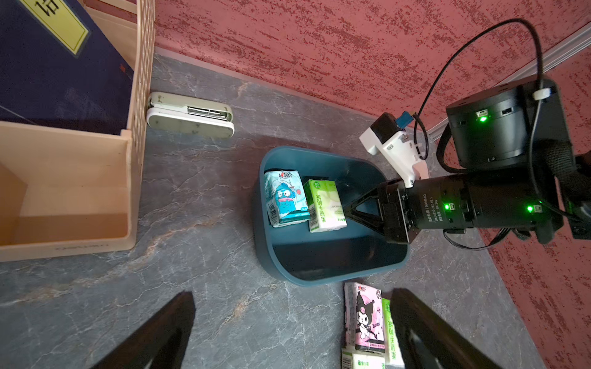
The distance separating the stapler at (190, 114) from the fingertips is 25.6 centimeters.
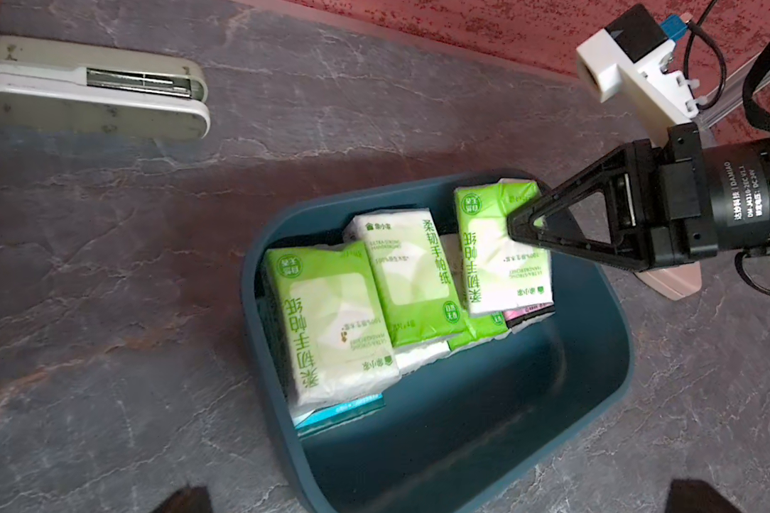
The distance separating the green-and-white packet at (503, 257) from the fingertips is 21.6 centimeters.
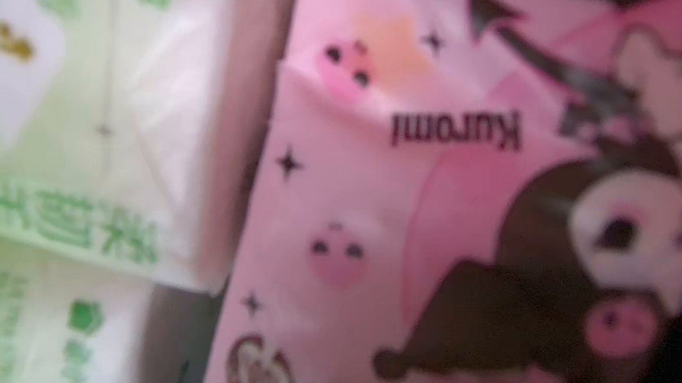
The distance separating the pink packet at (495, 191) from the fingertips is 6.8 centimeters.
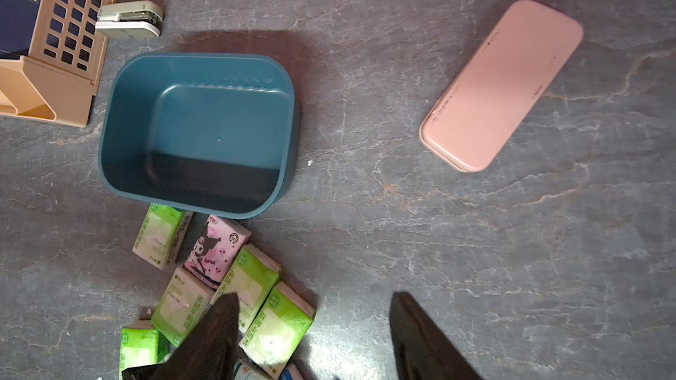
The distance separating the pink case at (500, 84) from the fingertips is 27.2 centimeters.
